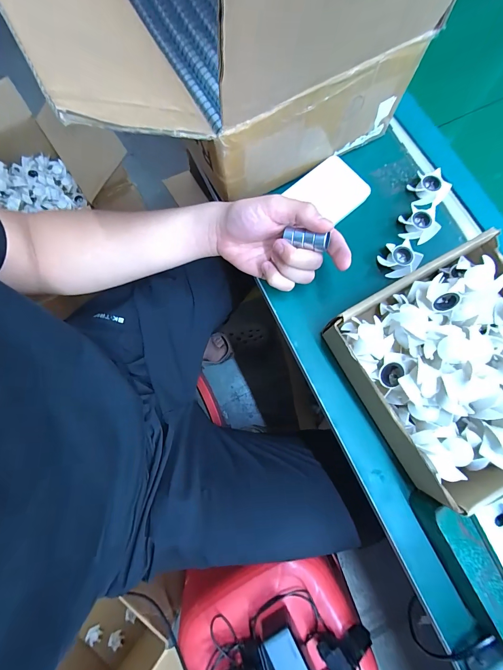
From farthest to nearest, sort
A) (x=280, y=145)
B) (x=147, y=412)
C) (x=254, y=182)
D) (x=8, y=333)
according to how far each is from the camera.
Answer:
(x=147, y=412)
(x=254, y=182)
(x=280, y=145)
(x=8, y=333)

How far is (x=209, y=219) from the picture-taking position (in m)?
0.313

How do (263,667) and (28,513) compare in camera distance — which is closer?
(28,513)

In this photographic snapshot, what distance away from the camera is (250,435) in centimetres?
54.0

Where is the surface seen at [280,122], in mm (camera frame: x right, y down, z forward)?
(27, -198, 275)

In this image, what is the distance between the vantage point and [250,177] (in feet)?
1.066

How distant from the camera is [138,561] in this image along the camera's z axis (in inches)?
15.63

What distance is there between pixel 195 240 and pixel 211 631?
2.069ft

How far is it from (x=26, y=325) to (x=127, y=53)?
311 mm

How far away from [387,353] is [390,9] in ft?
0.902

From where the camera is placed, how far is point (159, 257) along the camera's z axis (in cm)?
35.1

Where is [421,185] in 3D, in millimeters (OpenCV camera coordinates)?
(208, -184, 362)

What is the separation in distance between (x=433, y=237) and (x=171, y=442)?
444 millimetres

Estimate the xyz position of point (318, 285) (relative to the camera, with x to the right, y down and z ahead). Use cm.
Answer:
(8.0, -6.0, 35.7)

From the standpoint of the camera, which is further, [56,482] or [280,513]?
[280,513]

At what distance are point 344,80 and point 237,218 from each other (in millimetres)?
156

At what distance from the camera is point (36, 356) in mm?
274

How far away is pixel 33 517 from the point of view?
0.226 m

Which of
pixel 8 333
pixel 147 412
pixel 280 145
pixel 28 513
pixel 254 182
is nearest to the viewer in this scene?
pixel 28 513

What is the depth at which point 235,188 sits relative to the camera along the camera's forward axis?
1.082ft

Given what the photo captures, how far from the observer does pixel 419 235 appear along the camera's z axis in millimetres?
350

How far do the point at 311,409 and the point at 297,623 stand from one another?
20.21 inches

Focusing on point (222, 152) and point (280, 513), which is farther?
point (280, 513)
